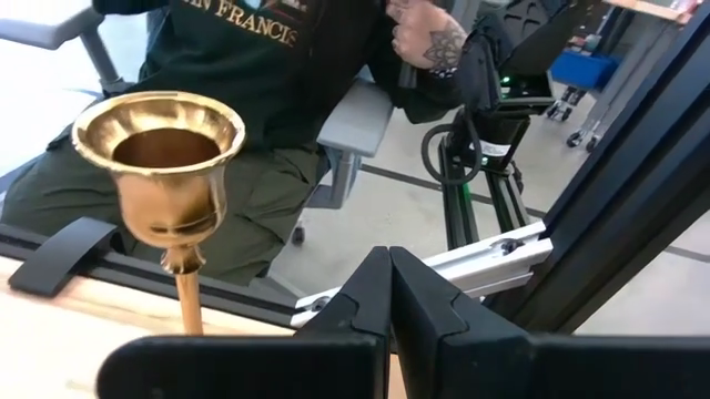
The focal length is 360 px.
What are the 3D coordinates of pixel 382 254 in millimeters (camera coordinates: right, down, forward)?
(7, 14, 99)

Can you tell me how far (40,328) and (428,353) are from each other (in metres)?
0.256

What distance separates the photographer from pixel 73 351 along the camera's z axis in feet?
0.683

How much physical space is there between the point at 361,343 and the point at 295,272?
102.3 cm

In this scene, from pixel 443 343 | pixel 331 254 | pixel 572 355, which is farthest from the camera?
pixel 331 254

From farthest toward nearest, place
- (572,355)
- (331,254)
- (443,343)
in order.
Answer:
1. (331,254)
2. (443,343)
3. (572,355)

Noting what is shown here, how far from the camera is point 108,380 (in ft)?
0.119

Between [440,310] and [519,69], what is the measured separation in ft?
0.878

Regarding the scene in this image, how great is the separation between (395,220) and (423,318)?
1220mm

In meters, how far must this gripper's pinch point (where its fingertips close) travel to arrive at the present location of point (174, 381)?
0.079

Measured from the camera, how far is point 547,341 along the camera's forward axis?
0.116 ft

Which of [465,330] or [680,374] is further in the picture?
[465,330]

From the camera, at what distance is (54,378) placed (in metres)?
0.196

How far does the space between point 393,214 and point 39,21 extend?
41.05 inches

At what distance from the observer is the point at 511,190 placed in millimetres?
342

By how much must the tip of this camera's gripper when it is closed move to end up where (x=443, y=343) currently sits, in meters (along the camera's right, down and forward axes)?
(0.004, 0.004, -0.051)

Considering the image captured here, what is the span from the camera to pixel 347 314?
0.065 m

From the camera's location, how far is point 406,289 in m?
0.080

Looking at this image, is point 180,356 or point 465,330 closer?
point 180,356

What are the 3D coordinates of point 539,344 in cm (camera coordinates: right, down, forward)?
(1.8, 1.4, 3.5)

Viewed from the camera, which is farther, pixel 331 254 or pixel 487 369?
pixel 331 254

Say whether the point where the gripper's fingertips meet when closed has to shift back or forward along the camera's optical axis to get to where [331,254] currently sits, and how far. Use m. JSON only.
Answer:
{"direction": "forward", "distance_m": 0.991}

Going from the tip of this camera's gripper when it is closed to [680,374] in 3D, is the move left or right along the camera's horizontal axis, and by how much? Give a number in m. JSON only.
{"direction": "right", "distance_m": 0.022}

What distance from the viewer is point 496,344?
0.041m

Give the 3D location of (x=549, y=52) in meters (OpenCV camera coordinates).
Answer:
(0.148, -0.115, 0.274)

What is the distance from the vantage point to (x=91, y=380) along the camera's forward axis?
0.200m
